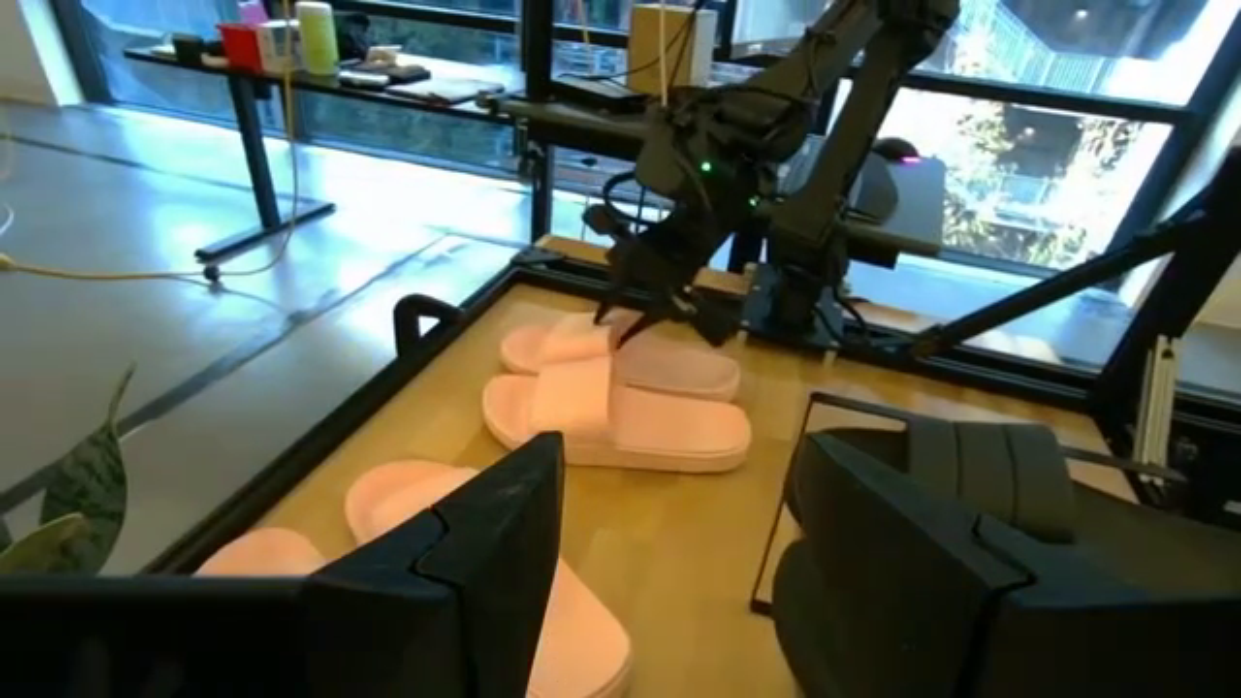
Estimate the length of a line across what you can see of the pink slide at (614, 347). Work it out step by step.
Real span ≈ 25.4 cm
Edges: (510, 333), (737, 364)
Span in pixels = √((737 − 510)² + (364 − 333)²) = 229 px
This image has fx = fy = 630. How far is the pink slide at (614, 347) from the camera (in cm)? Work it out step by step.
Depth = focal length × real span / span in pixels = 630 × 25.4 / 229 = 69.9 cm
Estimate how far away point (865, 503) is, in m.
0.09
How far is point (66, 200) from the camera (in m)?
3.14
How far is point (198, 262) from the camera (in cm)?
274.3
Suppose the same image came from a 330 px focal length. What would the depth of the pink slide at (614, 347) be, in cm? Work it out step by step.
Depth = focal length × real span / span in pixels = 330 × 25.4 / 229 = 36.6 cm
